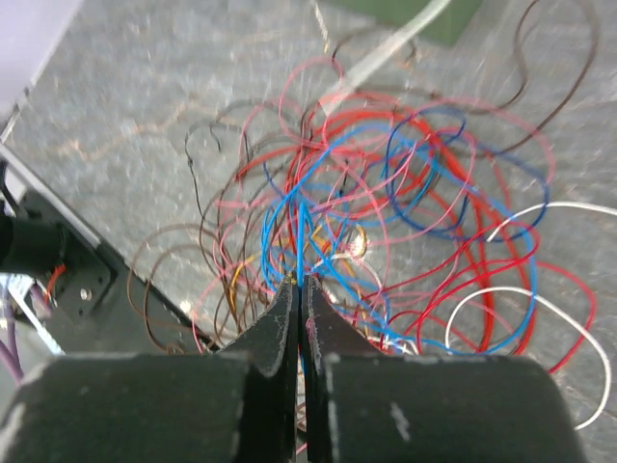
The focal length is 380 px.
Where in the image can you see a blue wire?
(300, 227)

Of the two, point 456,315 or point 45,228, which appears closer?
point 456,315

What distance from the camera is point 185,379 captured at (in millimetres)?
32

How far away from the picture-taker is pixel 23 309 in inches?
17.32

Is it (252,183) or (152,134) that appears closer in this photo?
(252,183)

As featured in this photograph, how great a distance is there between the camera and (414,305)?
0.283 m

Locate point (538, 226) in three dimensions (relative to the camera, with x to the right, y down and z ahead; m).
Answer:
(0.163, -0.004, 0.263)

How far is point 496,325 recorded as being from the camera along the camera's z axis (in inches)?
10.26

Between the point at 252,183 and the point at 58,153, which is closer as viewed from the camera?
the point at 252,183

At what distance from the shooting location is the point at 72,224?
17.17 inches

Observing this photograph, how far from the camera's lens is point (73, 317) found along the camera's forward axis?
1.304 feet

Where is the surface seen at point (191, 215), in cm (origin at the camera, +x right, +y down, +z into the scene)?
(-11.6, -1.7, 37.8)

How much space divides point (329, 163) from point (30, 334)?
0.393m

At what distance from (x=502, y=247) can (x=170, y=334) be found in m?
0.298

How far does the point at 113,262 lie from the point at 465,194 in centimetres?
35.3

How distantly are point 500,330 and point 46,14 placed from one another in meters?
0.708

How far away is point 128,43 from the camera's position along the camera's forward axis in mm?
468

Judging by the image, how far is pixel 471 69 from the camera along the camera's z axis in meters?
0.302
